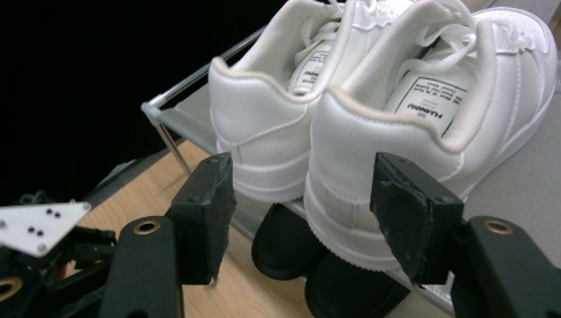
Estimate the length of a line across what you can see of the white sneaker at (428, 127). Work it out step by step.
True size ≈ 9.5 cm
Opposite edges: (363, 61), (480, 180)
Size in the image = sqrt((480 - 363)^2 + (180 - 61)^2) = 167 px
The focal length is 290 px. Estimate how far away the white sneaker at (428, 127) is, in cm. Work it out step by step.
Distance from the camera = focal length * true size / size in the image = 290 * 9.5 / 167 = 16.5 cm
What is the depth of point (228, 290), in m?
0.374
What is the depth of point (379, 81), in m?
0.179
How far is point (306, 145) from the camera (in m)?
0.180
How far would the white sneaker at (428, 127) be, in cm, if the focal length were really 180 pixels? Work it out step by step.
Distance from the camera = focal length * true size / size in the image = 180 * 9.5 / 167 = 10.2 cm
